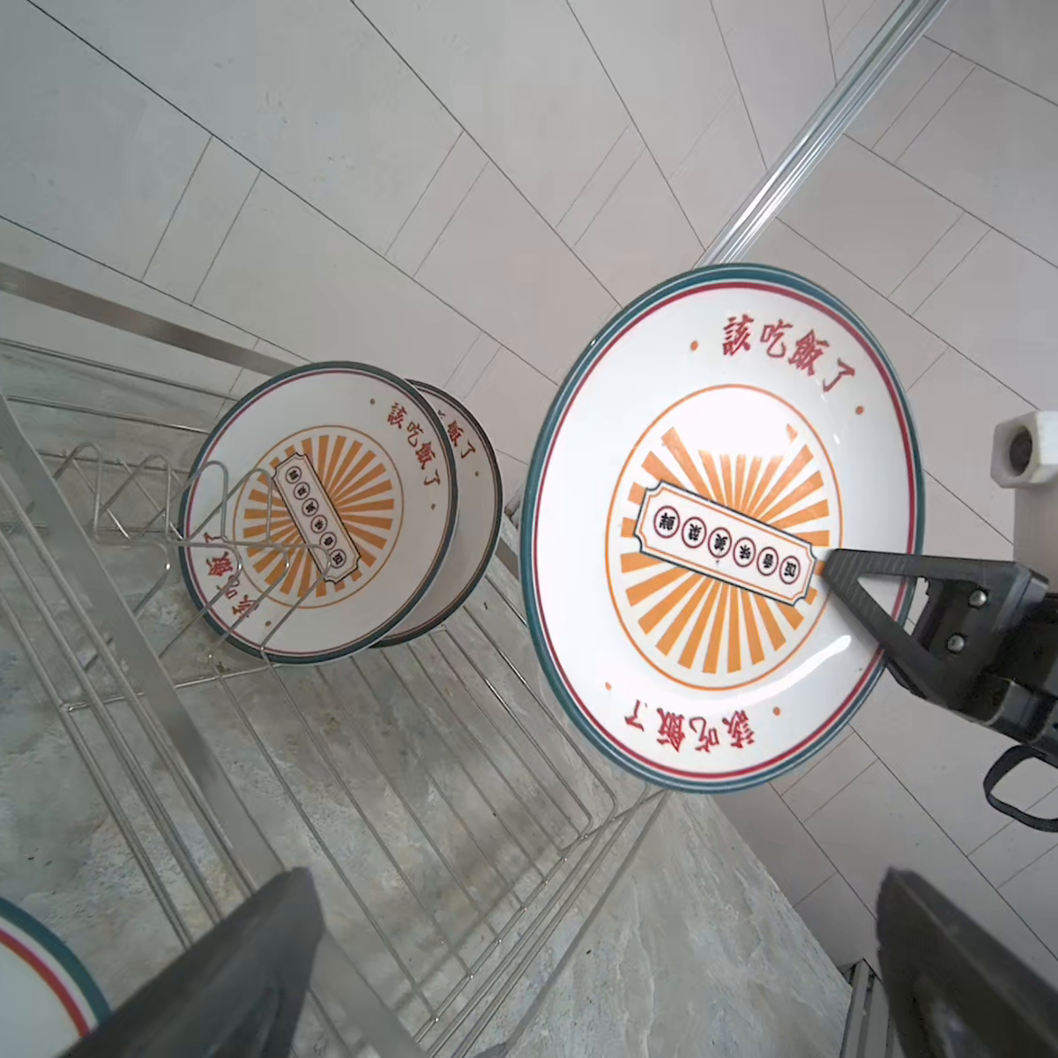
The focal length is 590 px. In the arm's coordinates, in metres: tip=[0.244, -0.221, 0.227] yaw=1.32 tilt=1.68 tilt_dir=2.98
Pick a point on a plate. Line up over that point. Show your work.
Plate: at (726, 450)
Where the gripper would land: below the image
Offset right in the image ≈ 0.020 m
Offset up in the image ≈ 0.182 m
Image right, in the arm's axes = (cos(yaw), sin(yaw)) = (cos(1.32), sin(1.32)) = (0.248, 0.969)
Image up, in the arm's axes = (-sin(yaw), cos(yaw)) = (-0.969, 0.248)
Move = offset right × image right + offset up × image up = 0.020 × (0.248, 0.969) + 0.182 × (-0.969, 0.248) = (-0.171, 0.065) m
Target = tip + move = (0.244, -0.221) + (-0.171, 0.065) = (0.073, -0.156) m
Length of the move = √((-0.171)² + 0.065²) = 0.183 m
Lined up already (within 0.02 m)? 0.183 ≥ 0.02, so no
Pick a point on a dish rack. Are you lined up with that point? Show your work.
Dish rack: at (397, 769)
Where the gripper would land: below the image
Offset right in the image ≈ 0.008 m
Offset up in the image ≈ 0.262 m
Image right, in the arm's axes = (cos(yaw), sin(yaw)) = (cos(1.32), sin(1.32)) = (0.248, 0.969)
Image up, in the arm's axes = (-sin(yaw), cos(yaw)) = (-0.969, 0.248)
Move = offset right × image right + offset up × image up = 0.008 × (0.248, 0.969) + 0.262 × (-0.969, 0.248) = (-0.252, 0.073) m
Target = tip + move = (0.244, -0.221) + (-0.252, 0.073) = (-0.008, -0.148) m
Length of the move = √((-0.252)² + 0.073²) = 0.262 m
Lined up (within 0.02 m)? 0.262 ≥ 0.02, so no
